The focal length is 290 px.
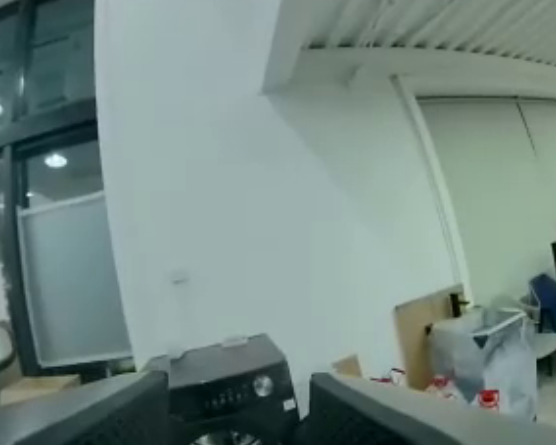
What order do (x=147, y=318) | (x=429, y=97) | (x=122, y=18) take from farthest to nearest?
(x=429, y=97)
(x=122, y=18)
(x=147, y=318)

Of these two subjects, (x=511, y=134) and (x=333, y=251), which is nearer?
(x=333, y=251)

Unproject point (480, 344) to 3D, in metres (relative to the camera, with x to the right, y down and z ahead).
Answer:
(1.123, 0.651, 1.417)

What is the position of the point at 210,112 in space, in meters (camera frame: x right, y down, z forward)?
(-0.440, -0.735, 1.871)

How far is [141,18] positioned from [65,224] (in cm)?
170.3

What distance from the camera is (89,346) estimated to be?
174.6 centimetres

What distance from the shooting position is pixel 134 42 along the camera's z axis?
6.075 feet

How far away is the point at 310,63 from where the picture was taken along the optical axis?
1988 millimetres

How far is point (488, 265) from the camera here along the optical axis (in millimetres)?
2310

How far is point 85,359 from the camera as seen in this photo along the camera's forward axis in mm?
1722

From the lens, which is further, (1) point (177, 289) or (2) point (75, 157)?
(2) point (75, 157)

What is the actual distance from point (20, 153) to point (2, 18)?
1860 millimetres

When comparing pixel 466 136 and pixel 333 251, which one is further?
pixel 466 136

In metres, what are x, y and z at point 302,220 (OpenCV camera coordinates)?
(0.155, -0.012, 1.872)

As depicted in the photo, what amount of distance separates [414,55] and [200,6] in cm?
177.8

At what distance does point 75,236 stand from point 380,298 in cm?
218.3

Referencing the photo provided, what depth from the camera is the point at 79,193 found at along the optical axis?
6.342 feet

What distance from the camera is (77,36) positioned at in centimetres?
215.7

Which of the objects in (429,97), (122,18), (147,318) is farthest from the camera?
(429,97)

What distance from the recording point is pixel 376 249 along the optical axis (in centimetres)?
194.4

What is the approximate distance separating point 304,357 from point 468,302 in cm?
119.7

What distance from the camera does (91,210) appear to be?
190.6 centimetres

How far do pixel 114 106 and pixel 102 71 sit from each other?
0.335 metres
